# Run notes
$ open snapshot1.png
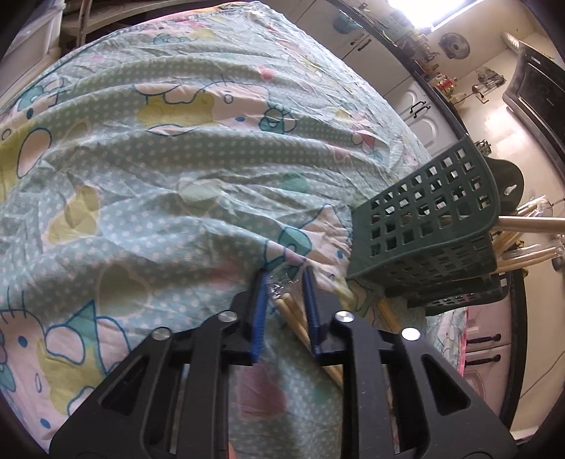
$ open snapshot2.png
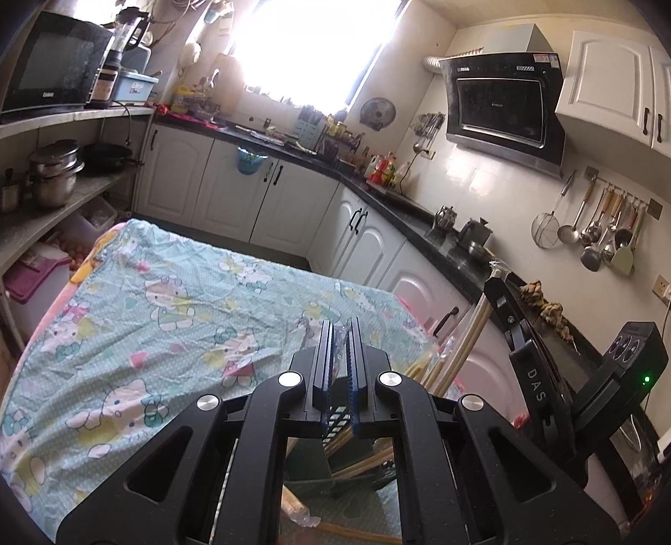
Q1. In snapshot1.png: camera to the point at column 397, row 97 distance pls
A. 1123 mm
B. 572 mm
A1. A

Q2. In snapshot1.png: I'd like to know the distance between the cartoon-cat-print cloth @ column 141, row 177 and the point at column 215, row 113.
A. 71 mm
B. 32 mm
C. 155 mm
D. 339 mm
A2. A

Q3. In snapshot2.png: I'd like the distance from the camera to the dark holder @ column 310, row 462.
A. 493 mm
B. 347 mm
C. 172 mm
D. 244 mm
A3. C

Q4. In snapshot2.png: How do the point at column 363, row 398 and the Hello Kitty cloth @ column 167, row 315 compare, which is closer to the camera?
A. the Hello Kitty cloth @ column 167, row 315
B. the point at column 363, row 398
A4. B

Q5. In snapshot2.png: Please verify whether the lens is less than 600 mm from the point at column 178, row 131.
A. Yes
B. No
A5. B

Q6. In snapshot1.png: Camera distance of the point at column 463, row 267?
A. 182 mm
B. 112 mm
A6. B

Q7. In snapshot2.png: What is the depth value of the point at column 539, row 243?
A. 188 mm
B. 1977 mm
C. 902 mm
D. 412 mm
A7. C

